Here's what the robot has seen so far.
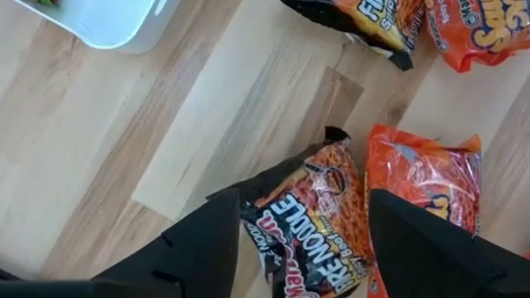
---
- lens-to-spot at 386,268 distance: 0.094m
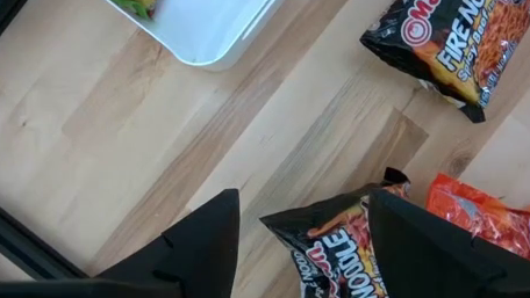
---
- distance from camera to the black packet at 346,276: 0.280m
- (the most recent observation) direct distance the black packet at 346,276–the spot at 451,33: 0.203m
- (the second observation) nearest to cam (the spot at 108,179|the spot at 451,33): the spot at 451,33
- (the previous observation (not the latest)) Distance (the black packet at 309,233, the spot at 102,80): 0.211m
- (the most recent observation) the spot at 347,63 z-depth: 0.331m
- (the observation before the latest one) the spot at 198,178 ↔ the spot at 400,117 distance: 0.189m
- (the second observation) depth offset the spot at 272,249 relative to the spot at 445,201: 0.059m
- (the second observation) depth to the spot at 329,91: 0.332m
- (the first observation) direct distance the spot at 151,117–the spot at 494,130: 0.313m
